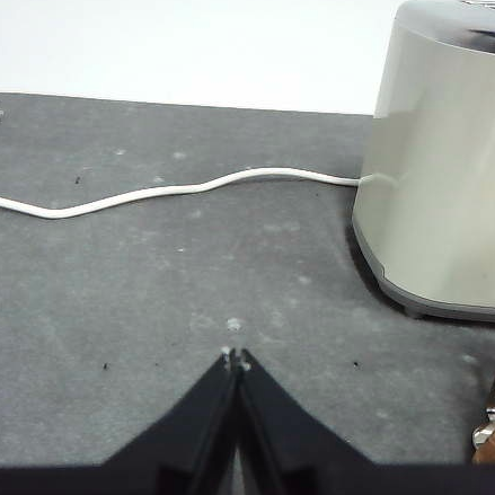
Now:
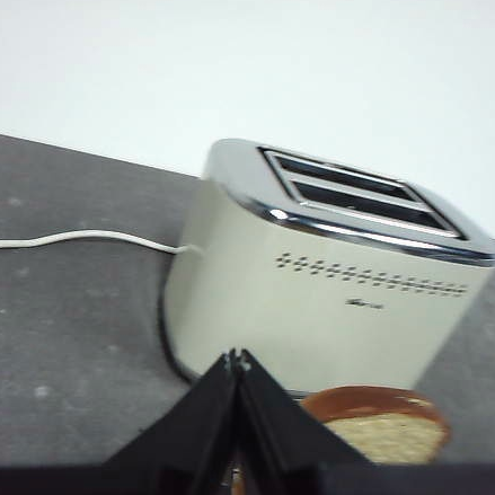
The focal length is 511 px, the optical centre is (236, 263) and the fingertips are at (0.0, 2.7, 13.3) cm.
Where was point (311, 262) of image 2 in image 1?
out of view
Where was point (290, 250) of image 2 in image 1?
out of view
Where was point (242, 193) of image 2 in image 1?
[461, 27]
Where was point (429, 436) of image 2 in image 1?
out of view
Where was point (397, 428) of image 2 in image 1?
out of view
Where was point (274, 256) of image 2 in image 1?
out of view
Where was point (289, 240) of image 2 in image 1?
out of view
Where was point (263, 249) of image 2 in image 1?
out of view
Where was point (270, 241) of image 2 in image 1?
out of view
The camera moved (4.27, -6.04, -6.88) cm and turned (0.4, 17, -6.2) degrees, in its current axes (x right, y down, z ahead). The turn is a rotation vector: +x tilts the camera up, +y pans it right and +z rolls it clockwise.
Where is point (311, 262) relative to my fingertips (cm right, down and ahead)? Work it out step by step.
Match in image 1: out of view, so can't triangulate
Depth ≈ 36.5 cm
Right of the camera = (x - centre x) * depth / focal length = (311 - 236) * 36.5 / 511 = 5.4 cm
Down from the camera = (y - centre y) * depth / focal length = (262 - 263) * 36.5 / 511 = -0.1 cm
Offset = (right, down, depth) - fingertips = (5.4, -0.1, 36.5) - (0.0, 2.7, 13.3) = (5.4, -2.8, 23.2) cm
If I closed now, would that point be between the fingertips? no
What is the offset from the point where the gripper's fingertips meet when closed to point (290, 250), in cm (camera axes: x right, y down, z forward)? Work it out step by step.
Match in image 1: out of view, so can't triangulate
Depth ≈ 35.7 cm
Right of the camera = (x - centre x) * depth / focal length = (290 - 236) * 35.7 / 511 = 3.8 cm
Down from the camera = (y - centre y) * depth / focal length = (250 - 263) * 35.7 / 511 = -0.9 cm
Offset = (right, down, depth) - fingertips = (3.8, -0.9, 35.7) - (0.0, 2.7, 13.3) = (3.8, -3.6, 22.4) cm
If I closed now, would that point be between the fingertips? no
